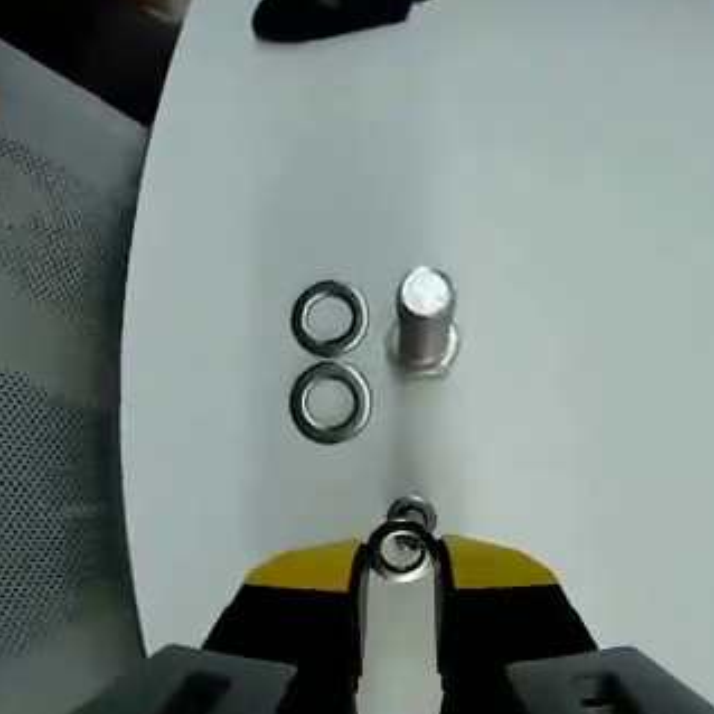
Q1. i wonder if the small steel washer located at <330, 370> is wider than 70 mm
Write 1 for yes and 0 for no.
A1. 0

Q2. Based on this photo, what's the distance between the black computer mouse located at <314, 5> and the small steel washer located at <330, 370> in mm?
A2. Estimated: 243 mm.

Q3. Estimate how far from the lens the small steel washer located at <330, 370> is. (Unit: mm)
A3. Approximately 207 mm.

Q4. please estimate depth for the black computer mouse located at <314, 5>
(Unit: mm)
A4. Looks like 259 mm.

